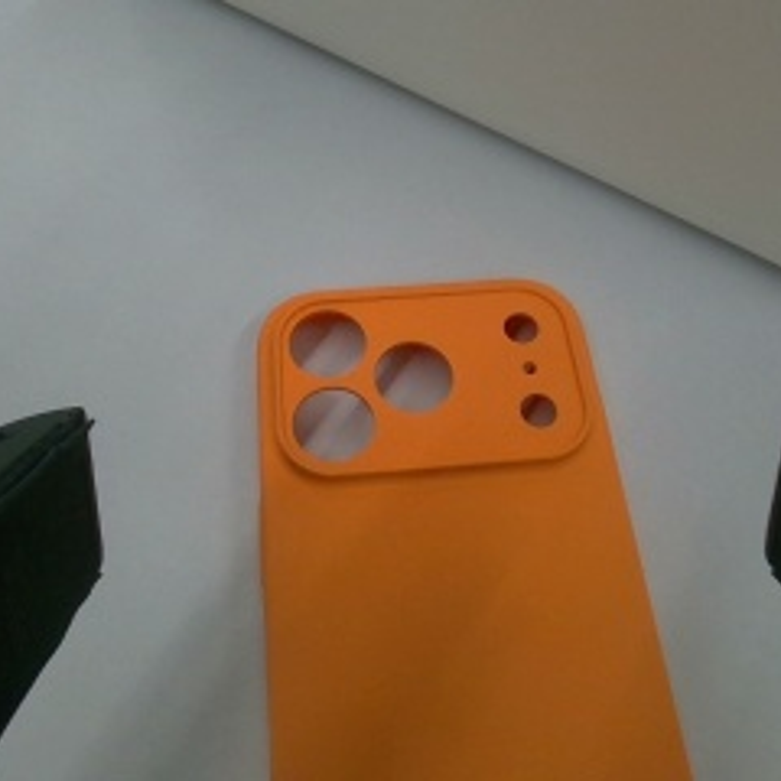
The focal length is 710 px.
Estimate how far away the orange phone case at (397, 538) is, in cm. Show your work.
Actual span ≈ 7.4 cm
Opposite edges: (265, 544), (629, 529)
Apparent span = √((629 - 265)² + (544 - 529)²) = 364 px
Distance = focal length · actual span / apparent span = 710 · 7.4 / 364 = 14.4 cm
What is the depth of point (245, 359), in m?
0.169
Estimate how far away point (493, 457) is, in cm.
14.8
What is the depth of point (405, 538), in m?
0.143
